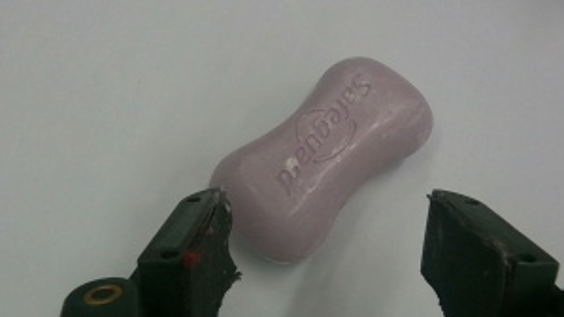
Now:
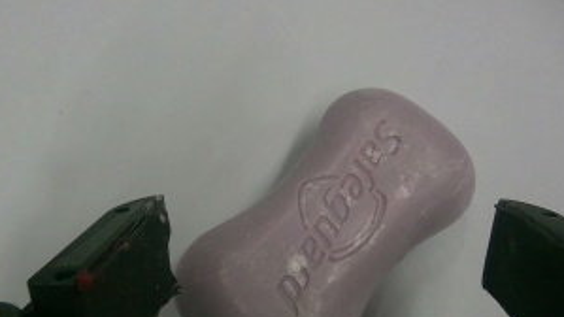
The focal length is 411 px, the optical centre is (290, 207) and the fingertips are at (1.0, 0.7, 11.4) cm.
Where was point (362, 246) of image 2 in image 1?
[338, 154]
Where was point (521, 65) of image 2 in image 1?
[488, 45]
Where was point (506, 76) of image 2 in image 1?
[474, 53]
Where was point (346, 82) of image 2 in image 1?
[343, 53]
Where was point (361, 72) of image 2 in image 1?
[358, 47]
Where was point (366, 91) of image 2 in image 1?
[353, 57]
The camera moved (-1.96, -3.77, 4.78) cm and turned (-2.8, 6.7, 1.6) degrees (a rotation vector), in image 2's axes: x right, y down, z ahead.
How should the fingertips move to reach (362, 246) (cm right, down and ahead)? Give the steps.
Same point in image 1: (338, 154)
Lens distortion: small
With the camera's turn undone = (338, 154) rotated by (2.8, -6.7, -1.6) degrees = (288, 133)
Shift in y = 133 - 246 = -113 px
Pixels from centre = 133 - 207 = -74 px
Depth = (focal length · move down - pixels from centre · move ahead) / shift = (411 · (-3.77) - (-74) · 4.78) / (-113) = (-1549.47 - (-353.72)) / (-113) = -1195.75 / (-113) = 10.6 cm
Right of the camera = (x - centre x) · depth / focal length = (362 - 290) · 10.6 / 411 = 1.9 cm
Down from the camera = (y - centre y) · depth / focal length = (246 - 207) · 10.6 / 411 = 1.0 cm
From the fingertips = (right, down, depth) - fingertips = (1.9, 1.0, 10.6) - (1.0, 0.7, 11.4) = (0.9, 0.3, -0.8) cm
Is that point where the fingertips would close? yes
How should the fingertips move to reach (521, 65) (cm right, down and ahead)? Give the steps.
Same point in image 1: (488, 45)
Lens distortion: small
With the camera's turn undone = (488, 45) rotated by (2.8, -6.7, -1.6) degrees = (430, 25)
Shift in x = 430 - 521 = -91 px
Pixels from centre = 430 - 290 = 140 px
Depth = (focal length · move right - pixels from centre · move ahead) / shift = (411 · (-1.96) - 140 · 4.78) / (-91) = (-805.56 - 669.2) / (-91) = -1474.76 / (-91) = 16.2 cm
Right of the camera ≈ 9.2 cm
Down from the camera ≈ -5.7 cm
From the fingertips = (right, down, depth) - fingertips = (9.2, -5.7, 16.2) - (1.0, 0.7, 11.4) = (8.2, -6.4, 4.8) cm
Is that point where the fingertips would close? no
